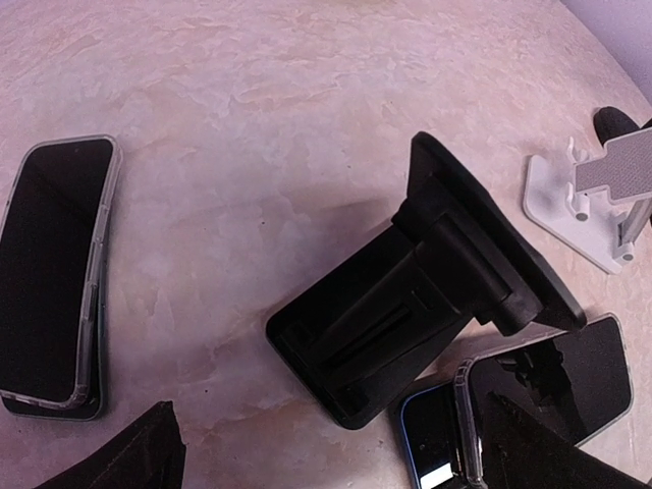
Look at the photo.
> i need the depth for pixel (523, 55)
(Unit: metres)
about 0.335m
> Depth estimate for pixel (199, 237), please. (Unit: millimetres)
about 189mm
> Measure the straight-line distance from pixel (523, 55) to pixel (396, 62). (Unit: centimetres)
about 18.9cm
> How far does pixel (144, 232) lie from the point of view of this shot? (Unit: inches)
about 7.3in
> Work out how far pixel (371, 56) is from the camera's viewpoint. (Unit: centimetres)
about 27.5cm
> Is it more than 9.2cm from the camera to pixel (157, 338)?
yes
